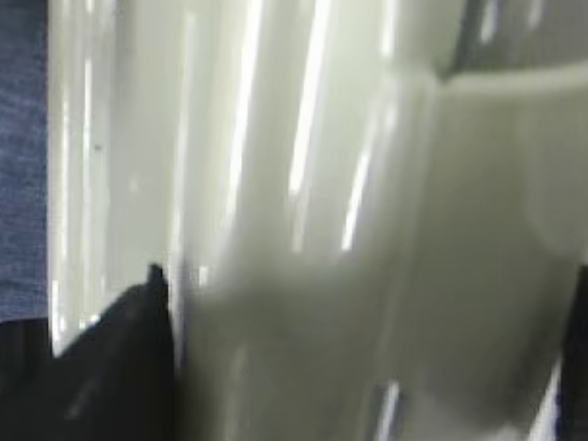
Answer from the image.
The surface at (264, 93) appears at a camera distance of 9 centimeters.
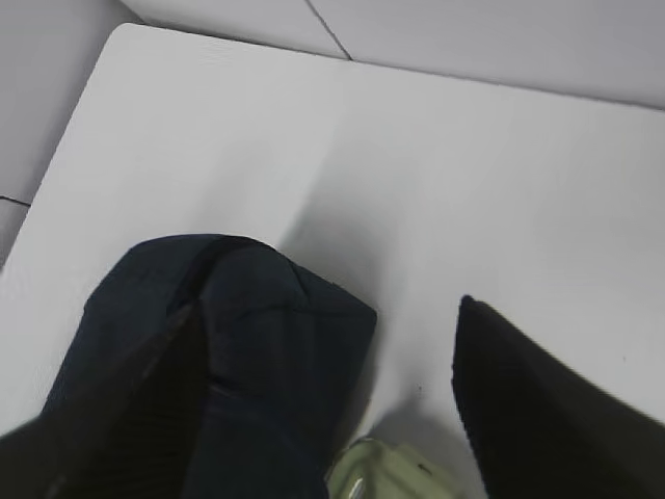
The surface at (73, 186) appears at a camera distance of 69 centimeters.
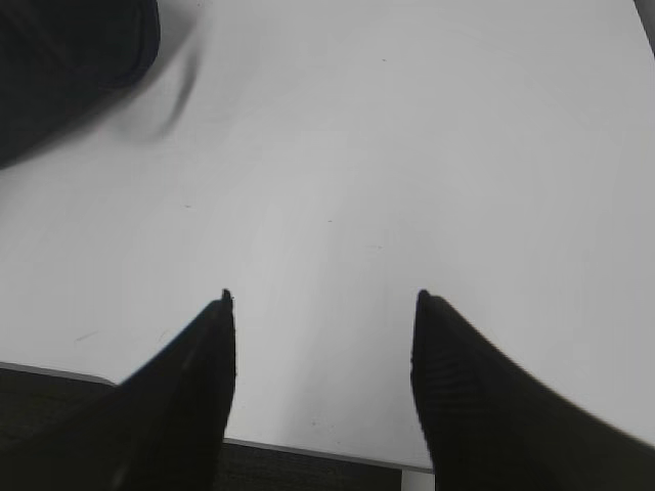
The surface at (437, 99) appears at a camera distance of 48 centimeters.
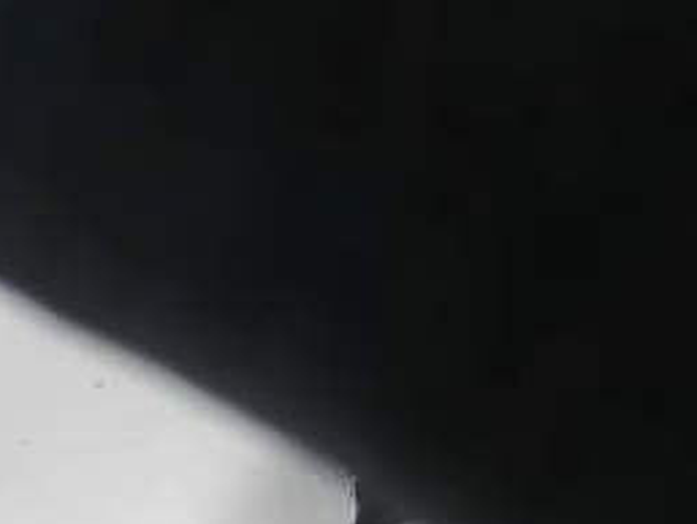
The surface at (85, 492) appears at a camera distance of 19 centimeters.
